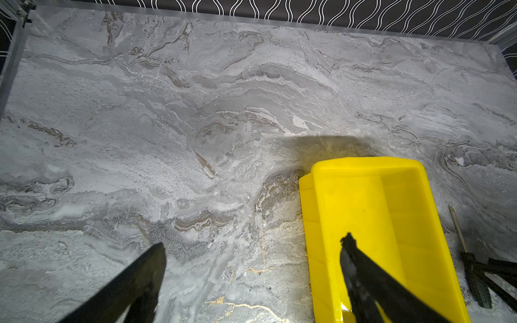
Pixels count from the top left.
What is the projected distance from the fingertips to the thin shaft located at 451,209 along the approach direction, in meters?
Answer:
0.191 m
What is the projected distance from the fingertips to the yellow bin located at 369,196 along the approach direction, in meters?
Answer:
0.192 m
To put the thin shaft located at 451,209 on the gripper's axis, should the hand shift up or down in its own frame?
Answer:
Down
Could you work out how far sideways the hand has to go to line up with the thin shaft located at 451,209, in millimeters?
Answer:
Right 360 mm
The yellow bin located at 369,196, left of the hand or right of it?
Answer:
Right
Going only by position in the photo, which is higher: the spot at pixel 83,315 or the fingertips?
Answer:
The fingertips
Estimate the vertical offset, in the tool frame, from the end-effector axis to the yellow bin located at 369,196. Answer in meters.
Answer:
Down 0.119 m
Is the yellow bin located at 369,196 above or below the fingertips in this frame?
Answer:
Above
